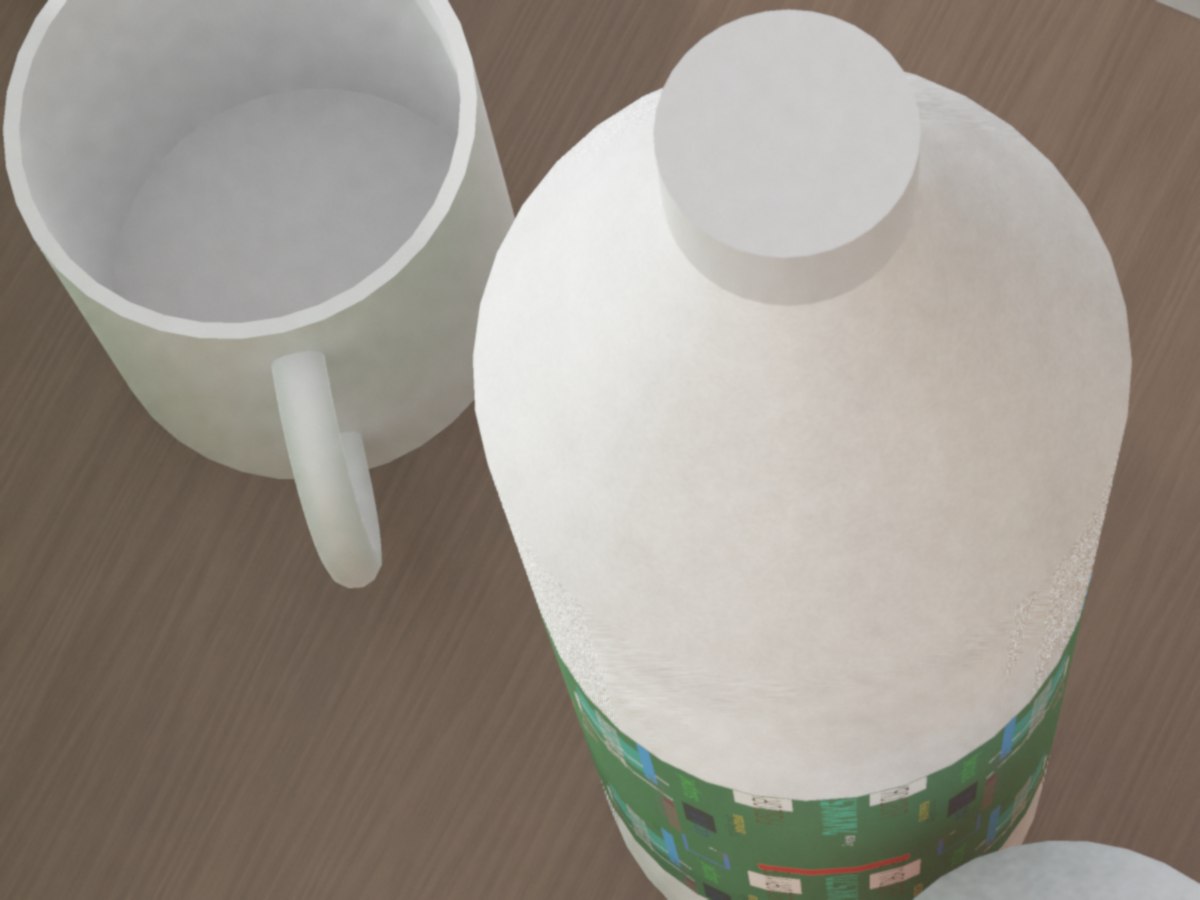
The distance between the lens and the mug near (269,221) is 72.1 cm.
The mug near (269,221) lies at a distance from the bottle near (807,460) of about 31.8 cm.
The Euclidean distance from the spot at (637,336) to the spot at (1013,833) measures 24.5 cm.
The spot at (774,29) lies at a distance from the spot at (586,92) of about 33.9 cm.
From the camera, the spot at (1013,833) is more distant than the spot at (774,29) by 24.8 cm.
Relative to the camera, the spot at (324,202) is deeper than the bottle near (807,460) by 30.0 cm.
